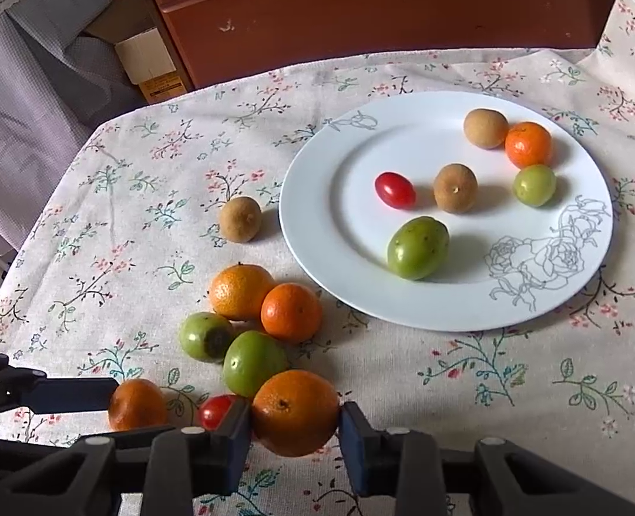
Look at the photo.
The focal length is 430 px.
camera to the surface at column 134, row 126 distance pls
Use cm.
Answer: 42.2cm
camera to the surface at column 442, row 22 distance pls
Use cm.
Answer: 34.4cm
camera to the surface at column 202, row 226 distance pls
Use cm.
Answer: 29.7cm
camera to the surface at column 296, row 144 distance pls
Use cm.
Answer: 33.0cm
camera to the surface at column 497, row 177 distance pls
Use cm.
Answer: 26.0cm
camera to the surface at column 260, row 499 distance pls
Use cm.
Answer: 17.1cm
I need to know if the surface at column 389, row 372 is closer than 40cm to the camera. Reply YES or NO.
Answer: YES
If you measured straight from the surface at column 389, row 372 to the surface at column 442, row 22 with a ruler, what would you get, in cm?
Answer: 31.5cm
